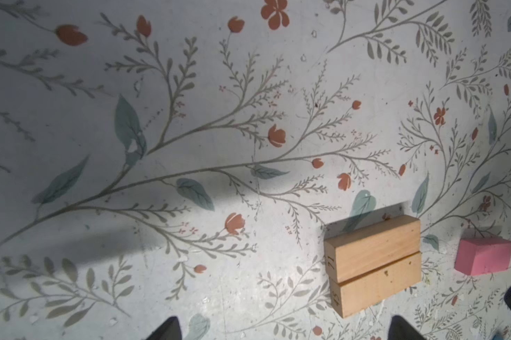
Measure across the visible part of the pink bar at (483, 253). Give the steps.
Real size ≈ 3.2 cm
Edges: (482, 238), (485, 273)
Apparent size = √((485 - 482)² + (273 - 238)²) = 35 px
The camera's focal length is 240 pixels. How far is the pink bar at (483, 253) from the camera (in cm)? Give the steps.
Distance from the camera = focal length · real size / apparent size = 240 · 3.2 / 35 = 21.9 cm
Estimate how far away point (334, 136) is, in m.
0.152
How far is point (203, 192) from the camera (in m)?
0.127
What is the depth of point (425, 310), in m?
0.221
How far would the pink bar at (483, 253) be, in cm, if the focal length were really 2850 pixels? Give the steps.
Distance from the camera = focal length · real size / apparent size = 2850 · 3.2 / 35 = 260.6 cm
